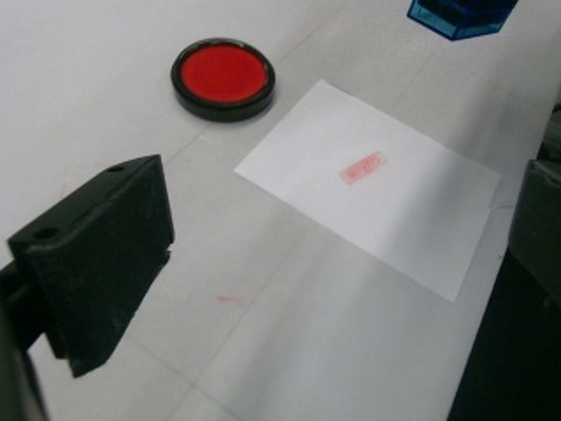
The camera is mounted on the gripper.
Operator: In the actual world, the red rectangular imprint at (362, 167) is how far from the surface at (137, 374)?
Robot: 16.8 cm
Operator: Tell me the distance from the viewpoint to the red rectangular imprint at (362, 167).
Robot: 24.2 cm
Operator: How far does the surface at (55, 48) sit from the surface at (232, 337)?
Robot: 23.6 cm
